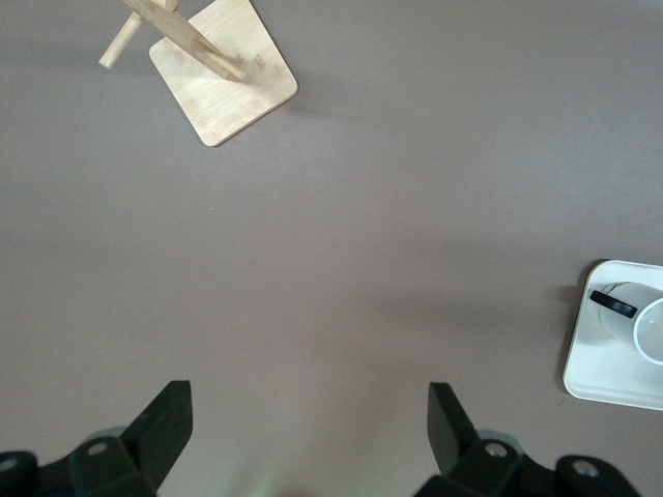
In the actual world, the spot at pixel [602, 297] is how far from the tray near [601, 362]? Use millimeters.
My estimate is 134 millimeters.
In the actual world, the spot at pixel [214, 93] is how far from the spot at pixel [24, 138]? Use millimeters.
My estimate is 309 millimeters.
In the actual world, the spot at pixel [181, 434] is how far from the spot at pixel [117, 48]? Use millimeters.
My estimate is 362 millimeters.
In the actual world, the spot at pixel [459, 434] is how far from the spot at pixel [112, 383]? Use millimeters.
My estimate is 713 millimeters.
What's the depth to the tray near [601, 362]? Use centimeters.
Its depth is about 61.5 centimeters.
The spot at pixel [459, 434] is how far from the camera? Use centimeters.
Close to 11.5 centimeters.
